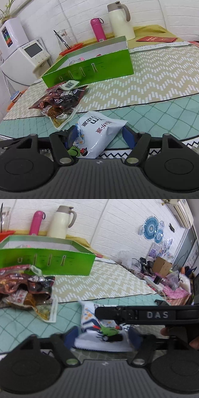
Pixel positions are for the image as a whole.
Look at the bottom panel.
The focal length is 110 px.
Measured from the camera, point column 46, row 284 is 7.6 in away.
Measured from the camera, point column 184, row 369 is 1.6 in away.
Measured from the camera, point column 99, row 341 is 5.5 in away.
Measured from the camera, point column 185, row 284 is 57.8 in away.
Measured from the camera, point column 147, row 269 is 46.4 in away.
